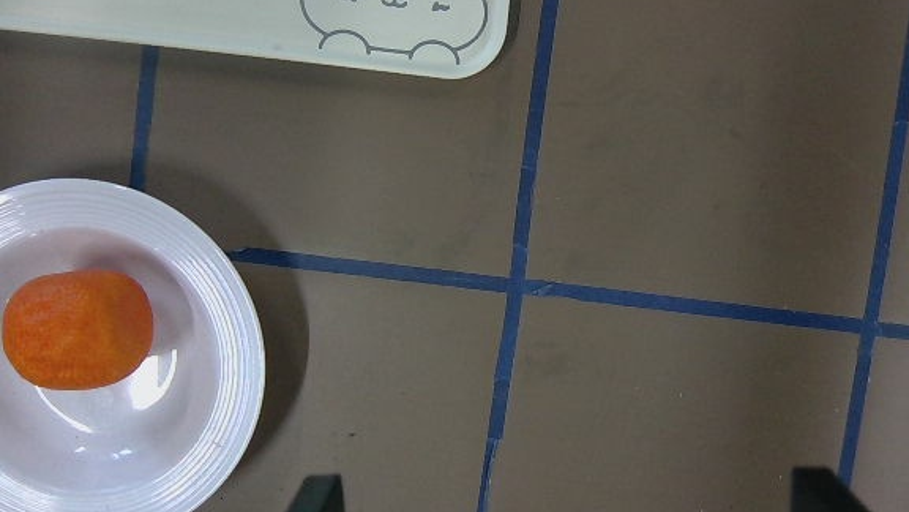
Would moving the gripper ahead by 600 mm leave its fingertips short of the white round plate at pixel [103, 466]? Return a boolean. False
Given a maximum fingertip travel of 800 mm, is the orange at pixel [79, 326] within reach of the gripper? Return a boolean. True
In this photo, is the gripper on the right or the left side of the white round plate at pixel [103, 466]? Right
